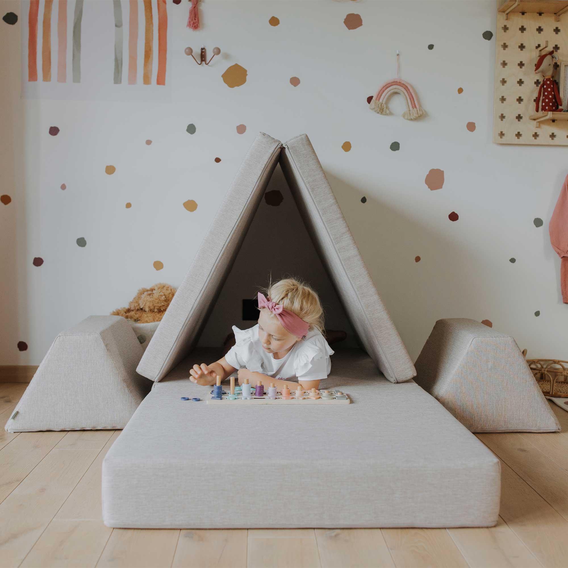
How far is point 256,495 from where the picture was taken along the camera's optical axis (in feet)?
4.03

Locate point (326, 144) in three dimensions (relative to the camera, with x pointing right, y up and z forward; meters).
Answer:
(0.21, 0.68, 2.57)

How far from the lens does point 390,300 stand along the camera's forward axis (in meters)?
2.67

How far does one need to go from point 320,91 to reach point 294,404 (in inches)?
62.4

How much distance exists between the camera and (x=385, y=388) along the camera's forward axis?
1832 millimetres

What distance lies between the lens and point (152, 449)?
4.19 feet

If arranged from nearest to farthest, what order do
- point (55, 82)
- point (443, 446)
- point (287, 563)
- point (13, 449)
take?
point (287, 563)
point (443, 446)
point (13, 449)
point (55, 82)

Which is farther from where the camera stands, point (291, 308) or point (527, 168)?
point (527, 168)

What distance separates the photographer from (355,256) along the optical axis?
171 cm

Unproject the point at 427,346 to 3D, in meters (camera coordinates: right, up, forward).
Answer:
(0.62, -0.27, 2.27)

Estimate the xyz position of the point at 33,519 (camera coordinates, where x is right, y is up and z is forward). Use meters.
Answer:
(-0.61, -0.57, 1.28)

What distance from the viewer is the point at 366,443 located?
1326mm

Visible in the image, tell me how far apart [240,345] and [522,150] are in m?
1.75

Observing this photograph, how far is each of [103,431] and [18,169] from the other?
55.3 inches

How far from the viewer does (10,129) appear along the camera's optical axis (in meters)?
2.53

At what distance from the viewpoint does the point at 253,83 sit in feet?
8.32

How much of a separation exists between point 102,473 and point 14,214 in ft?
5.86

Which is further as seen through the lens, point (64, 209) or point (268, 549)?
point (64, 209)

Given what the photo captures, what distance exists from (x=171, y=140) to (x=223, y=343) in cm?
103

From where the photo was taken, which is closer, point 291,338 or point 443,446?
point 443,446

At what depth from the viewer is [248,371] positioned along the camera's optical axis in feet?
6.15

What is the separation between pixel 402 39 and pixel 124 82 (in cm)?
135

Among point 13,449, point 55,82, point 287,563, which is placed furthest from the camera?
point 55,82
